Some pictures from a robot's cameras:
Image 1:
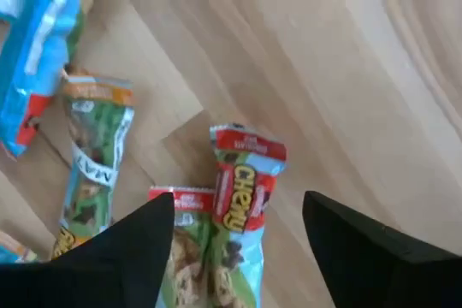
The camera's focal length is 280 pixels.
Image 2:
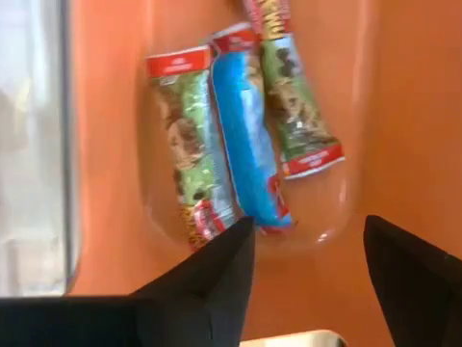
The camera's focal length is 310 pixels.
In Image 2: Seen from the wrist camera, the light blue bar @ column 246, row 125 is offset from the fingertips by 3.0 cm left.
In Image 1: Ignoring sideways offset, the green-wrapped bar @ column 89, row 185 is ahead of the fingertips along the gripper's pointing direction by 4.5 cm.
